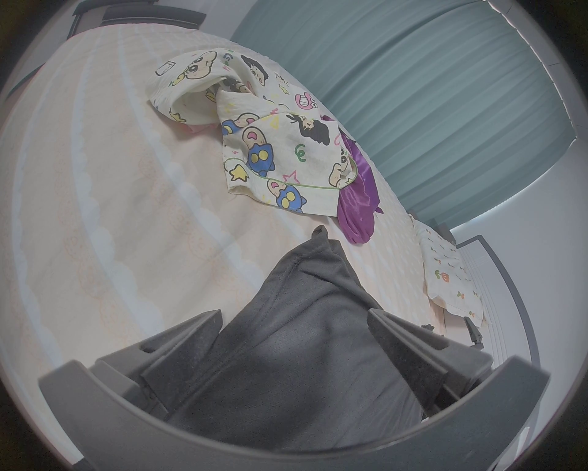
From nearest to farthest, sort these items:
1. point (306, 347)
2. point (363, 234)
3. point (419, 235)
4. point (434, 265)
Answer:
point (306, 347)
point (363, 234)
point (434, 265)
point (419, 235)

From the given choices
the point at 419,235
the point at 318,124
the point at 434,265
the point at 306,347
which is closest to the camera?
the point at 306,347

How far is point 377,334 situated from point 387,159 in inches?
58.02

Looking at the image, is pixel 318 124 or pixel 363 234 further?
pixel 363 234

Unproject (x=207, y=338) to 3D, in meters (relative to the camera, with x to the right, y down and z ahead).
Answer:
(-0.049, 0.058, 0.073)

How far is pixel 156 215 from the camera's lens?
95 mm

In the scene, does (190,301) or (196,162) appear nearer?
(190,301)

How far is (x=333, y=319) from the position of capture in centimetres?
14.5

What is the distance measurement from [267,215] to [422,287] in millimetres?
638

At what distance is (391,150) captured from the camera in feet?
3.568

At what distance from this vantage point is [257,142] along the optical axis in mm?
159

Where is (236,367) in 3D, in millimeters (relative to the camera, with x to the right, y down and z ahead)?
(-38, 89, 85)

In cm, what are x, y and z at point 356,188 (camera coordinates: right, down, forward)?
(10.5, -7.9, 25.0)

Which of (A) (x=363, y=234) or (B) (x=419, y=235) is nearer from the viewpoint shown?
(A) (x=363, y=234)

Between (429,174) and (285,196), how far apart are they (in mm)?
1475

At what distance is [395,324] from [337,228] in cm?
18.2

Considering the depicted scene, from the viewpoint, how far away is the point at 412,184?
1130 millimetres

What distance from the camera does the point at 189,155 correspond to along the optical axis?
5.16 inches

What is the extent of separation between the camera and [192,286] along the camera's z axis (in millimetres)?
95

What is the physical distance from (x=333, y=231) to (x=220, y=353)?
19.8cm

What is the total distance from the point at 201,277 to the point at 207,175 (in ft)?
0.317

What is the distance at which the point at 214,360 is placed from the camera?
3.09 inches

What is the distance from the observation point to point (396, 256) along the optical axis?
388 mm
